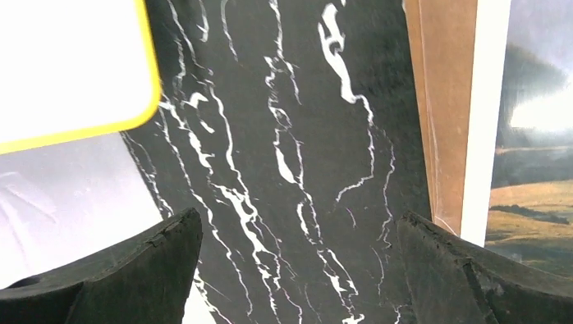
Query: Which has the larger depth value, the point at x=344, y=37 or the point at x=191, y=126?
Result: The point at x=191, y=126 sits farther back.
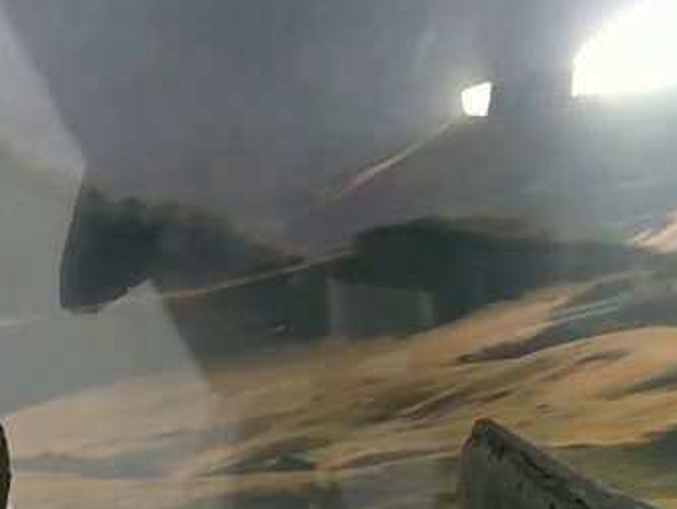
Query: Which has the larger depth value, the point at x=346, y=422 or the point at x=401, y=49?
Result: The point at x=346, y=422 sits farther back.
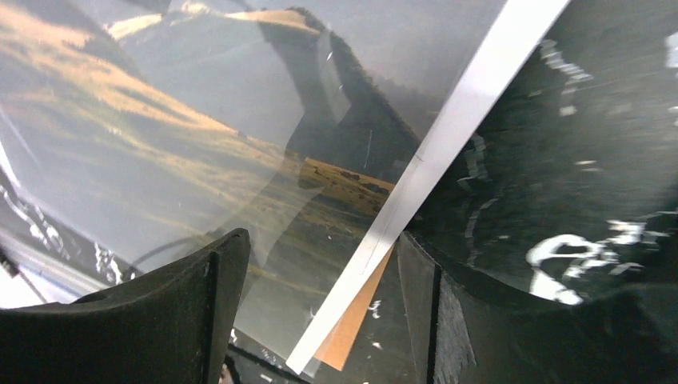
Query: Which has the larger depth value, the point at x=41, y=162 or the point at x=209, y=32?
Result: The point at x=41, y=162 sits farther back.
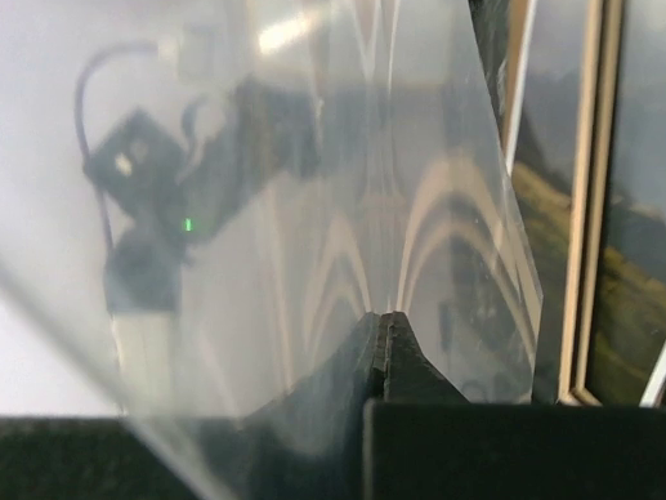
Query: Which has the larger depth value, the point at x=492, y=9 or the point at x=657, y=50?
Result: The point at x=492, y=9 sits farther back.
